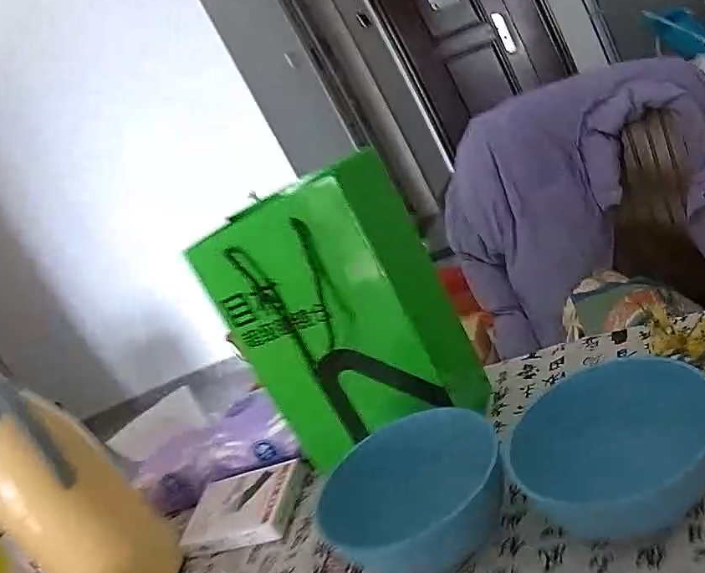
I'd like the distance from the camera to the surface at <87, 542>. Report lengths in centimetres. 52.8 centimetres
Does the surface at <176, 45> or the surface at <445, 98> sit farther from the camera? the surface at <445, 98>
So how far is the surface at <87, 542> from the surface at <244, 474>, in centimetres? 19.2 centimetres
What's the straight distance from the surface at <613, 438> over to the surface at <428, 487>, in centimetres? 15.5 centimetres
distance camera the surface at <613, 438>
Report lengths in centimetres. 41.4 centimetres
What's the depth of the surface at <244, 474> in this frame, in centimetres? 65.0 centimetres
